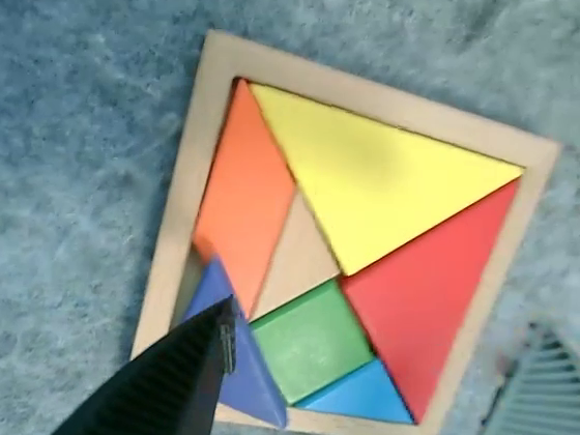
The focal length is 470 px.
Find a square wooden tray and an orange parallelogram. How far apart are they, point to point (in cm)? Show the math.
Square wooden tray: at (190, 171), depth ≈ 14.1 cm
Orange parallelogram: at (243, 203), depth ≈ 14.6 cm
Offset across the image ≈ 1.9 cm
Depth offset = 14.6 - 14.1 = 0.5 cm
Total distance = sqrt(offset across the image^2 + depth offset^2) = sqrt(1.9^2 + 0.5^2) = 2.0 cm
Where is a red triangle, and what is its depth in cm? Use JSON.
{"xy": [436, 285], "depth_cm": 16.4}
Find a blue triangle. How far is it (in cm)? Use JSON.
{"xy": [361, 395], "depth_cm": 17.1}
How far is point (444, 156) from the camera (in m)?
0.152
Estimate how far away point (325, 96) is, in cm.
14.1
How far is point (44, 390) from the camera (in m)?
0.160
